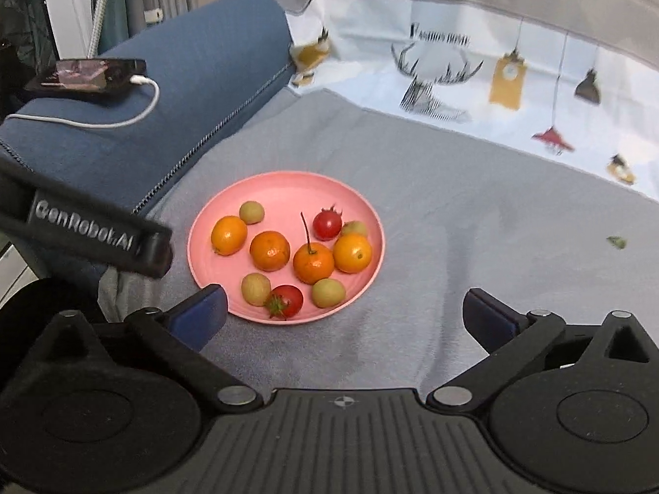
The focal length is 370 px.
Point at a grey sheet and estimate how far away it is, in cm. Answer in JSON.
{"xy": [470, 212], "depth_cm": 43.6}
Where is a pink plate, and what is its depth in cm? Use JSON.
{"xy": [285, 194], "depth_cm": 42.7}
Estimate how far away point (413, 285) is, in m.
0.356
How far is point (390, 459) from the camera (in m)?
0.043
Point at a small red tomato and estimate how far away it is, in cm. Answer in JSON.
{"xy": [285, 303], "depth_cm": 30.5}
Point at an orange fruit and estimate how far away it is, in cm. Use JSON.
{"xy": [268, 250], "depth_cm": 34.2}
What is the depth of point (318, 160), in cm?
49.6
